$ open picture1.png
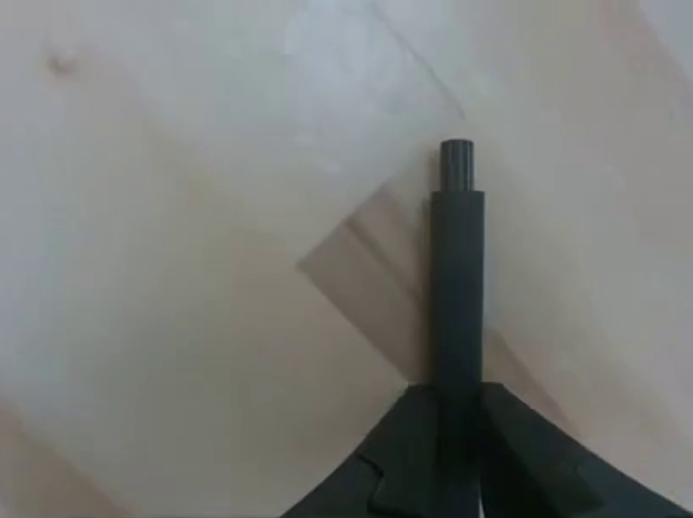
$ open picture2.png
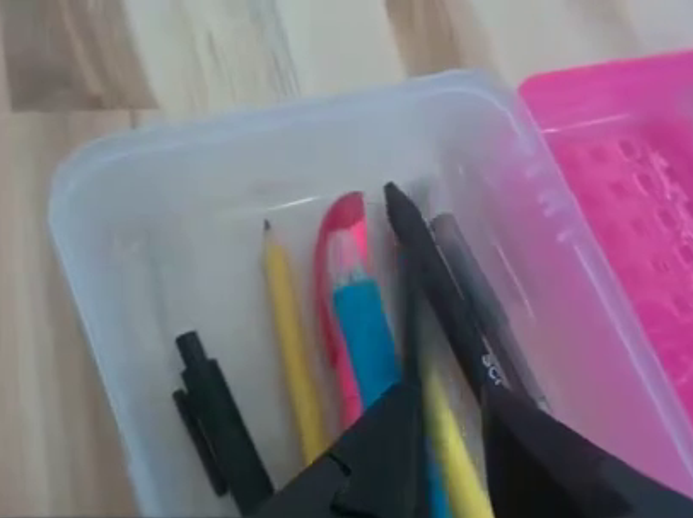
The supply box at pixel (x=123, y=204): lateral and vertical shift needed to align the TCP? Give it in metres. 0.082 left; 0.031 up
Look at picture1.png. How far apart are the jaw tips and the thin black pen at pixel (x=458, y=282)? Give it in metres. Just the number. 0.026
